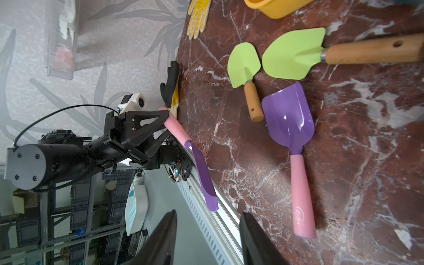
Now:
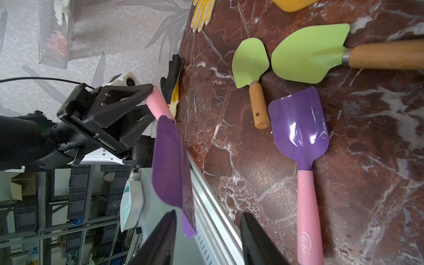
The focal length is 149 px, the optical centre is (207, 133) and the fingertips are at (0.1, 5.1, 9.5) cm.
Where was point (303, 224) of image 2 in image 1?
[296, 200]
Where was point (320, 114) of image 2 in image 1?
[306, 105]
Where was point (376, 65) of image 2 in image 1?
[347, 61]
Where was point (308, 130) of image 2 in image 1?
[297, 120]
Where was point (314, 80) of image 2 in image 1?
[299, 76]
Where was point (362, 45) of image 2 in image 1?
[336, 45]
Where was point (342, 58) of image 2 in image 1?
[321, 57]
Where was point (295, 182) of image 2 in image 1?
[289, 166]
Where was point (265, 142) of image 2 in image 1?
[261, 134]
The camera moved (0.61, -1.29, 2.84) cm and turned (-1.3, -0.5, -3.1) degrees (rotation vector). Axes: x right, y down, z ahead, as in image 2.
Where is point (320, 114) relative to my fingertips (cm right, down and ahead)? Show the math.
In image 1: (306, 105)
Lens distortion: small, but non-square pixels can throw off triangulation
Depth by eye: about 18.1 cm
Right of the camera = (x - centre x) * depth / focal length = (320 - 207) * 18.1 / 149 = 13.7 cm
Down from the camera = (y - centre y) * depth / focal length = (114 - 133) * 18.1 / 149 = -2.3 cm
Offset = (right, down, depth) - fingertips = (13.7, -2.3, 18.1) - (0.1, 5.1, 9.5) = (13.6, -7.4, 8.6) cm
If I closed now, would that point be between the fingertips? no
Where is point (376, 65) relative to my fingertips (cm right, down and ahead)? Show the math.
In image 1: (347, 61)
Lens distortion: small
Corrected for the turn = (347, 61) rotated by (1.3, 0.5, 3.1) degrees = (355, 64)
Disparity in x = 355 - 376 = -21 px
Pixels from centre = 355 - 207 = 148 px
Depth = (focal length * move right - pixels from centre * move ahead) / disparity = (149 * 0.61 - 148 * 2.84) / (-21) = (90.89 - 420.32) / (-21) = -329.43 / (-21) = 15.7 cm
Right of the camera: about 17.9 cm
Down from the camera: about -6.7 cm
Offset = (right, down, depth) - fingertips = (17.9, -6.7, 15.7) - (0.1, 5.1, 9.5) = (17.8, -11.8, 6.2) cm
If I closed now, would that point be between the fingertips? no
